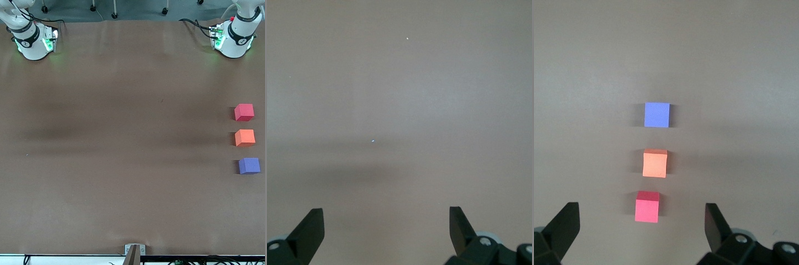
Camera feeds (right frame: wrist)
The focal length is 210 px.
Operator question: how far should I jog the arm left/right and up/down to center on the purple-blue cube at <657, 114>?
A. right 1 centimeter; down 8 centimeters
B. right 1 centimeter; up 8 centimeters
B. right 1 centimeter; up 8 centimeters
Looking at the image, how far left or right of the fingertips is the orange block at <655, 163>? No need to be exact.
right 1 centimeter
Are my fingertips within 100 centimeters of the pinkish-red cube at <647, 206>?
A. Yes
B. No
A. Yes
